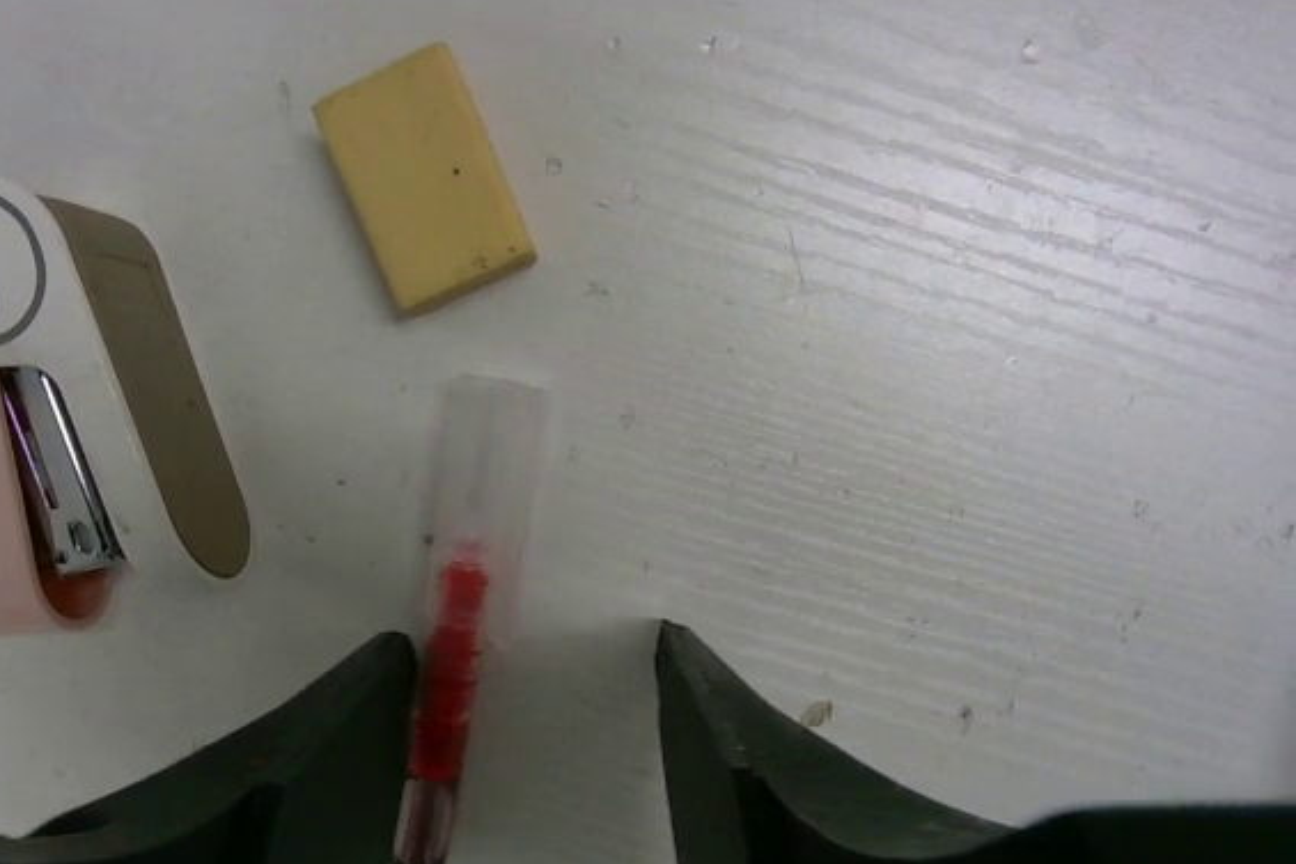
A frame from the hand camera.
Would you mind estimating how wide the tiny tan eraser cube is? 0.021 m.
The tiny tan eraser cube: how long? 0.033 m.
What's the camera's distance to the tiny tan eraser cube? 0.129 m.
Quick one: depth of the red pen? 0.146 m.
